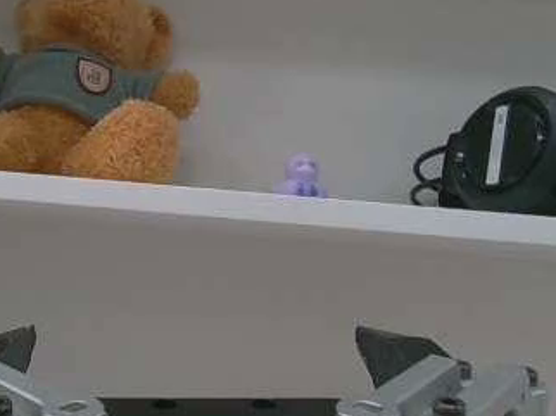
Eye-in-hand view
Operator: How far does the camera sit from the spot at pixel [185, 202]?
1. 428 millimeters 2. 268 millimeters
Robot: 1
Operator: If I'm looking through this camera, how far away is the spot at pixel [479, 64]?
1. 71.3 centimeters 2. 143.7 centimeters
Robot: 1
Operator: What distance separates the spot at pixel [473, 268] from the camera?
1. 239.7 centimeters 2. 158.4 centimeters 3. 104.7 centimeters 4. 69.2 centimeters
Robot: 4
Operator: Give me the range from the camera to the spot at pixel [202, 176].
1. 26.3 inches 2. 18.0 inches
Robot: 1
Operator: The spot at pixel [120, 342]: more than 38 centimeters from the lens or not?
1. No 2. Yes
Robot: 2
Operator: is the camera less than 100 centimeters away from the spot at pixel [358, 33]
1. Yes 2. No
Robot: 1
